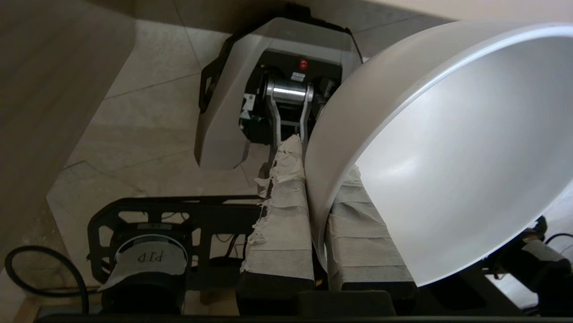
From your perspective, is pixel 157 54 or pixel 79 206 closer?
pixel 157 54

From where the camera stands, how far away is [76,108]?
52.7 centimetres

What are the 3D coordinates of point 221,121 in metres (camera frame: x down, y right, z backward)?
(-0.149, -0.205, -0.936)

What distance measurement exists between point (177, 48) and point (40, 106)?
65.8 cm

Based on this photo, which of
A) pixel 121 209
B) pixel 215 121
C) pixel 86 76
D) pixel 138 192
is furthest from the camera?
pixel 138 192

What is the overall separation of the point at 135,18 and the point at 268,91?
471 millimetres

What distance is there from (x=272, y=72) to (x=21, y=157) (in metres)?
0.695

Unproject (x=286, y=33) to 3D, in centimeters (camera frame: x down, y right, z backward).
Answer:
(-37.0, 0.3, -80.0)

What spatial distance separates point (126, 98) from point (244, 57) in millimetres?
529

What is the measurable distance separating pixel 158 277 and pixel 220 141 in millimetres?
716

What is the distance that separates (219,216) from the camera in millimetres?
387

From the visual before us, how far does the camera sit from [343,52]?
86.1 cm

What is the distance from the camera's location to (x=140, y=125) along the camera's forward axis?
1.143 metres

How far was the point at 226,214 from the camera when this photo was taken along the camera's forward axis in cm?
38.8

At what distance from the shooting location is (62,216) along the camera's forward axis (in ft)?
4.482

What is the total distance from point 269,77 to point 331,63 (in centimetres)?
19.9

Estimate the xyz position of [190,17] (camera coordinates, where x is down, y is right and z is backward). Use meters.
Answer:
(-0.485, -0.308, -0.931)

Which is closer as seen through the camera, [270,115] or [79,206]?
[270,115]

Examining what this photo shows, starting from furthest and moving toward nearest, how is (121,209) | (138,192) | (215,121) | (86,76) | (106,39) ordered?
1. (138,192)
2. (215,121)
3. (106,39)
4. (86,76)
5. (121,209)

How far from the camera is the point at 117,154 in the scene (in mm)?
1208

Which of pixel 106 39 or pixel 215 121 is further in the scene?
pixel 215 121

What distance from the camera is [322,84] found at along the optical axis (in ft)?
3.330

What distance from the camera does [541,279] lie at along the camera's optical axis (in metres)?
0.505
